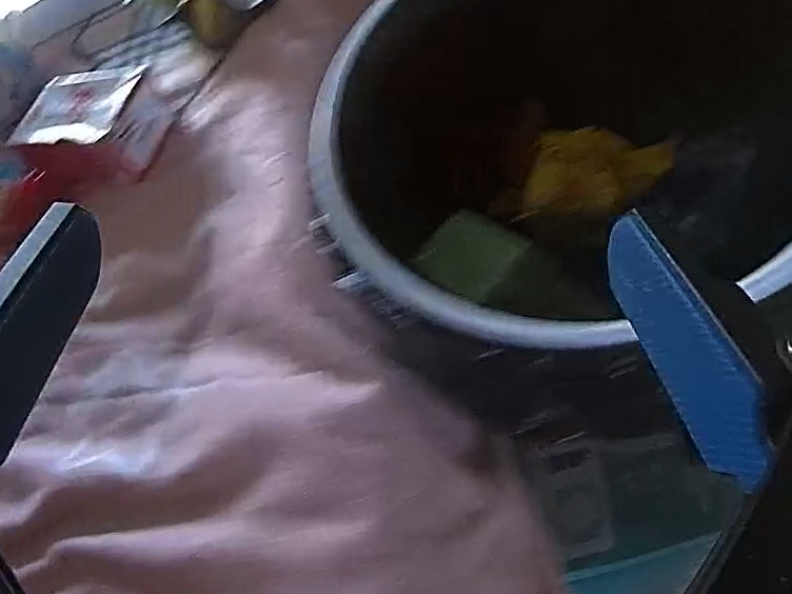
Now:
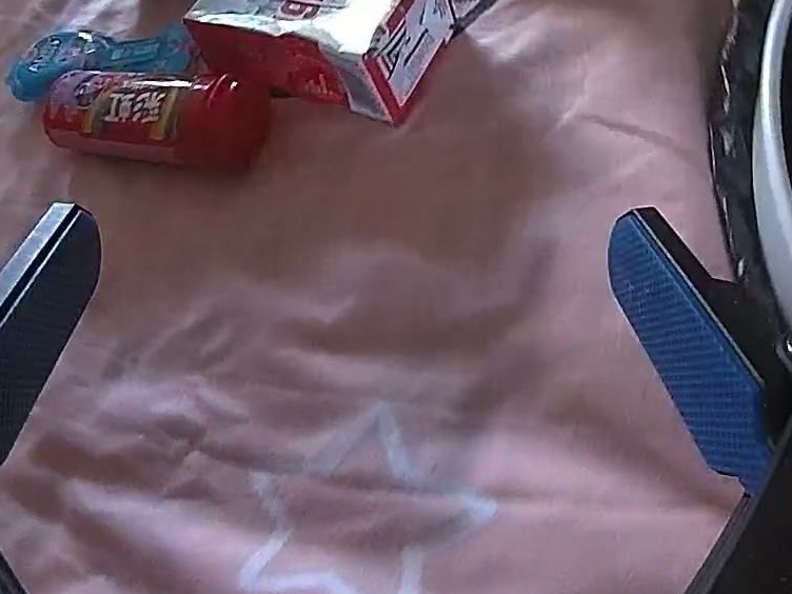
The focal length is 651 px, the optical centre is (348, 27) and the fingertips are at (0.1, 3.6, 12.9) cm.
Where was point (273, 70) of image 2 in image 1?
[61, 165]
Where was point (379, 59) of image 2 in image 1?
[113, 141]
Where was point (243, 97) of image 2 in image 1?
[45, 185]
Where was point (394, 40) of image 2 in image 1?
[124, 128]
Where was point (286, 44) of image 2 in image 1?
[61, 147]
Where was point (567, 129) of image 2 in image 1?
[229, 161]
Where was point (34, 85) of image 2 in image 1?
out of view
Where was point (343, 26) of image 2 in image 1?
[92, 127]
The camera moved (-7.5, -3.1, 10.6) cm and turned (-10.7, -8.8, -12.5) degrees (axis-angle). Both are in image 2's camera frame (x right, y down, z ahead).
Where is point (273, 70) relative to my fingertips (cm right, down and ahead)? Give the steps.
In image 1: (61, 165)
Lens distortion: too large to triangulate
Depth by eye ≈ 22.1 cm
Right of the camera = (x - centre x) * depth / focal length = (273 - 348) * 22.1 / 651 = -2.5 cm
Down from the camera = (y - centre y) * depth / focal length = (70 - 27) * 22.1 / 651 = 1.5 cm
From the fingertips = (right, down, depth) - fingertips = (-2.5, 1.5, 22.1) - (0.1, 3.6, 12.9) = (-2.6, -2.1, 9.2) cm
Would closing now pinch that exact spot? no
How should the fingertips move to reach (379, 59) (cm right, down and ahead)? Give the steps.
In image 1: (113, 141)
Lens distortion: too large to triangulate
Depth by eye ≈ 19.1 cm
Right of the camera = (x - centre x) * depth / focal length = (379 - 348) * 19.1 / 651 = 0.9 cm
Down from the camera = (y - centre y) * depth / focal length = (59 - 27) * 19.1 / 651 = 0.9 cm
From the fingertips = (right, down, depth) - fingertips = (0.9, 0.9, 19.1) - (0.1, 3.6, 12.9) = (0.8, -2.7, 6.2) cm
Would closing now pinch that exact spot? no
